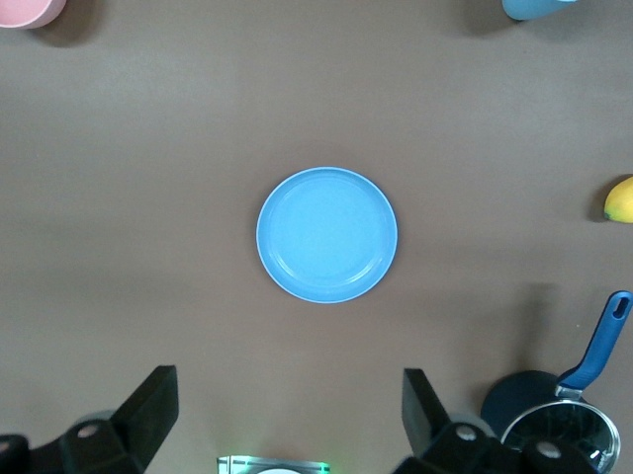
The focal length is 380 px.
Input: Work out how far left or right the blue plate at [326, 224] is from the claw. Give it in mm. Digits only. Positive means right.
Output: 26
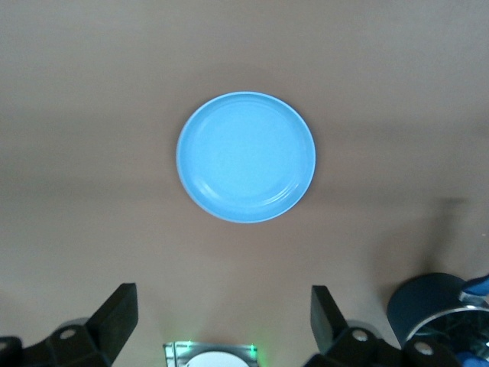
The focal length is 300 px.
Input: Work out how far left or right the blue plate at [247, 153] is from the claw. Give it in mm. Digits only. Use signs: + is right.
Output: 15
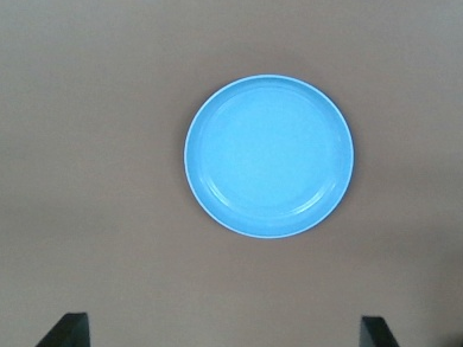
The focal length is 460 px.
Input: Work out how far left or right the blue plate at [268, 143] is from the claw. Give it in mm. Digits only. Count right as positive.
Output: 26
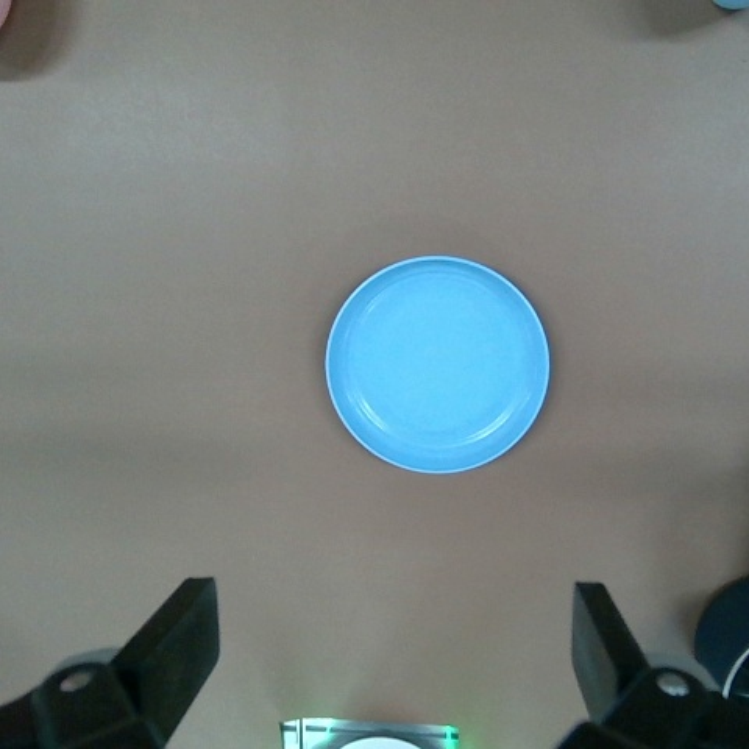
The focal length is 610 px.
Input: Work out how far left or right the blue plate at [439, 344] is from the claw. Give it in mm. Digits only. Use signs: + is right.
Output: 13
